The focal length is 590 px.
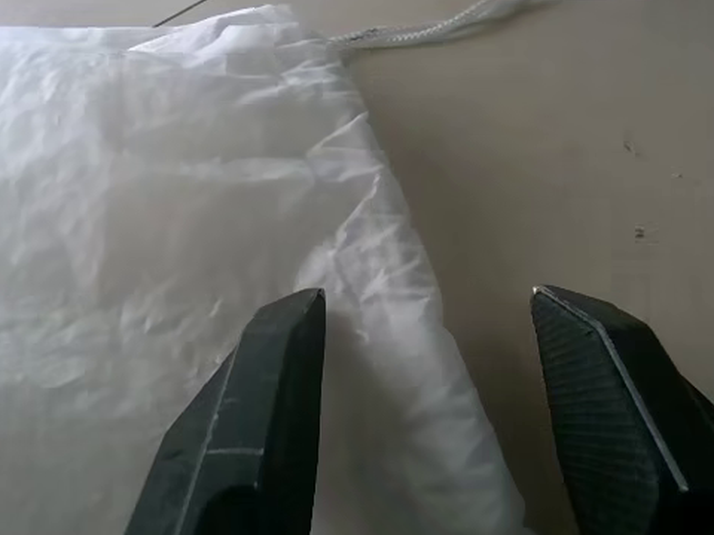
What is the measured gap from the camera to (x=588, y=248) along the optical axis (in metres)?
0.124

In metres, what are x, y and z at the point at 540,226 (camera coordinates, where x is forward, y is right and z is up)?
(0.129, 0.040, 0.009)

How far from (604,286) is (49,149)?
0.383 feet

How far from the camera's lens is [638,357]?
0.228 ft

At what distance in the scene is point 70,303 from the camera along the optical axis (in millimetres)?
103

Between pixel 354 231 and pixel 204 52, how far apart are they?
0.075 m

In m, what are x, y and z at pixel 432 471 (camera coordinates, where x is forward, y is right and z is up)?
(0.087, 0.011, -0.030)

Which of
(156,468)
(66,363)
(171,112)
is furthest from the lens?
(171,112)

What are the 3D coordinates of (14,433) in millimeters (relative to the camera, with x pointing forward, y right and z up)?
(88, -51, -25)

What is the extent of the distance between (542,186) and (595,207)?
0.52 inches

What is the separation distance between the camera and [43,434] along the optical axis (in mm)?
88

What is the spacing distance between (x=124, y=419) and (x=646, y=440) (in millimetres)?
72

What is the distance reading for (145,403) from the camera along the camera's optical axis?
0.092 m

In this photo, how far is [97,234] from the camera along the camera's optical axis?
110 millimetres

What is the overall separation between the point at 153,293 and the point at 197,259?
10 millimetres

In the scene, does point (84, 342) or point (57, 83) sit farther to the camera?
point (57, 83)

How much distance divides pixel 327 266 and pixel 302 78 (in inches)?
2.66

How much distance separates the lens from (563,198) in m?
0.135

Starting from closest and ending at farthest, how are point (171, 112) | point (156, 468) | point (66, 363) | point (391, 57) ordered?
point (156, 468) → point (66, 363) → point (171, 112) → point (391, 57)

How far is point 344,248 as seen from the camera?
4.61 inches

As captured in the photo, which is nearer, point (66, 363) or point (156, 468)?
point (156, 468)

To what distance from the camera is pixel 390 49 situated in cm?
19.7

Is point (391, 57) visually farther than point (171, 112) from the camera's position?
Yes
